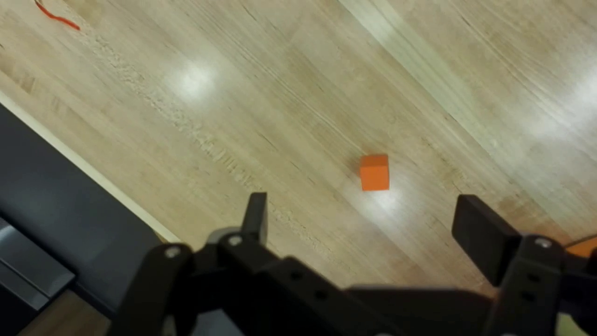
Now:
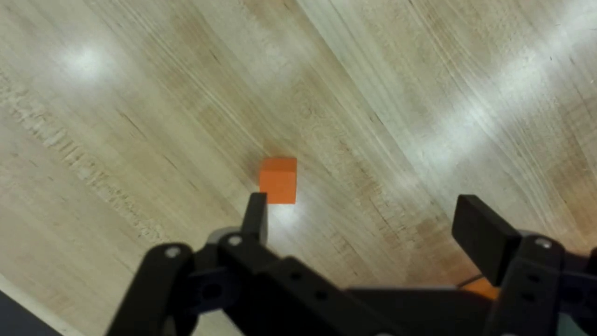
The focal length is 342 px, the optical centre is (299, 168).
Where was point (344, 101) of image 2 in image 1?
[421, 107]
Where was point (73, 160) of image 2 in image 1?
[232, 169]
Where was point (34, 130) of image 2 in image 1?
[207, 151]
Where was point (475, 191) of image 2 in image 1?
[550, 170]
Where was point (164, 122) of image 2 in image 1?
[288, 138]
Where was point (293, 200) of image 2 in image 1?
[387, 187]
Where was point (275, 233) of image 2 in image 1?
[376, 214]
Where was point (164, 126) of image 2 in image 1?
[288, 140]
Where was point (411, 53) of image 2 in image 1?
[475, 63]
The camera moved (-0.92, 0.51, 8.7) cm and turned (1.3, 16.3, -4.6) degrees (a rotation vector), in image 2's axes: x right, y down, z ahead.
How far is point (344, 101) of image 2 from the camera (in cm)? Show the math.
Same point in image 1: (421, 107)
Lens distortion: small
Corrected for the turn = (421, 107) rotated by (-1.3, -16.3, 4.6) degrees = (323, 124)
Parallax in y = 124 - 101 = 23 px
Pixels from centre = 124 - 168 = -44 px
Depth = (focal length · move down - pixels from centre · move ahead) / parallax = (342 · 0.51 - (-44) · 8.7) / 23 = (174.42 - (-382.8)) / 23 = 557.22 / 23 = 24.2 cm
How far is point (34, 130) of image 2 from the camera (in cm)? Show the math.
Same point in image 1: (207, 151)
Lens distortion: small
Corrected for the turn = (207, 151) rotated by (-1.3, -16.3, 4.6) degrees = (93, 145)
Parallax in x = 93 - 34 = 59 px
Pixels from centre = 93 - 299 = -206 px
Depth = (focal length · move right - pixels from centre · move ahead) / parallax = (342 · (-0.92) - (-206) · 8.7) / 59 = (-314.64 - (-1792.2)) / 59 = 1477.56 / 59 = 25.0 cm
